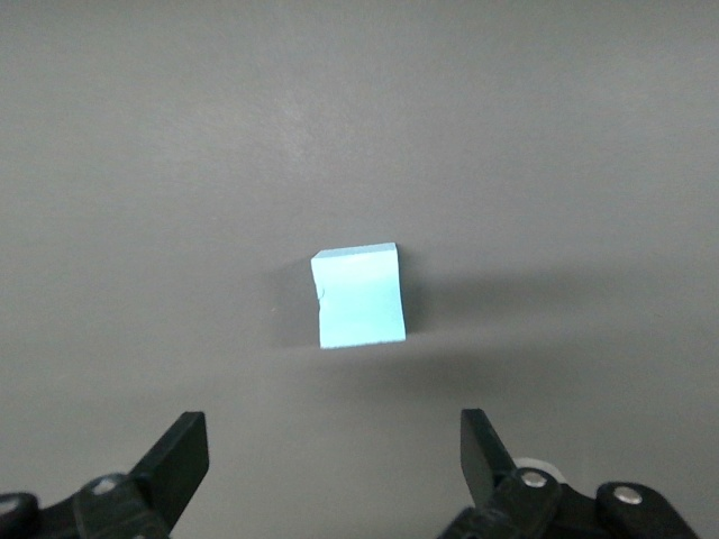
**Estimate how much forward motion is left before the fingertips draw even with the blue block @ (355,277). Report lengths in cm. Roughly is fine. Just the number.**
13

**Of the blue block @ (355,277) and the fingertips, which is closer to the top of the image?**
The blue block @ (355,277).

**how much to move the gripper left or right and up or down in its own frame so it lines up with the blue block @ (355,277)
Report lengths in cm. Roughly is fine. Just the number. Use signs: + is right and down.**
1, -5

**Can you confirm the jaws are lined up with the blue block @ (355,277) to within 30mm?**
No.

